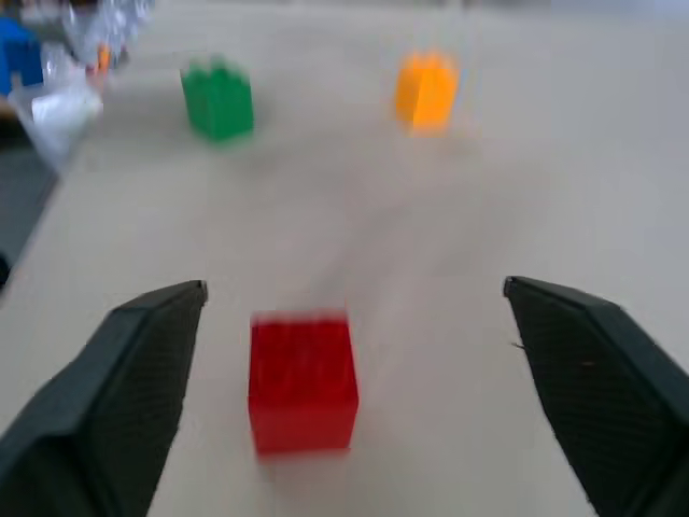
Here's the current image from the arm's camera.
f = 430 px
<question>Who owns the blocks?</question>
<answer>I can't tell from the photo who owns them.</answer>
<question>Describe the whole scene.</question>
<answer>A pale tabletop holds a red block near the front, with a green block and an orange block farther back. Two dark gripper fingers reach in from the left and right edges. At the top left there is some clear, shiny plastic and something blue, and the image is somewhat blurry.</answer>
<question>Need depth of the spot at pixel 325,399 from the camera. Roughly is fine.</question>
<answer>12 cm.</answer>
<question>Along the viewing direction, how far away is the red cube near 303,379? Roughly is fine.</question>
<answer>12 cm.</answer>
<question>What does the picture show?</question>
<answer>A gripper's two dark fingers are open over a pale surface with a red block between them and green and orange blocks farther away.</answer>
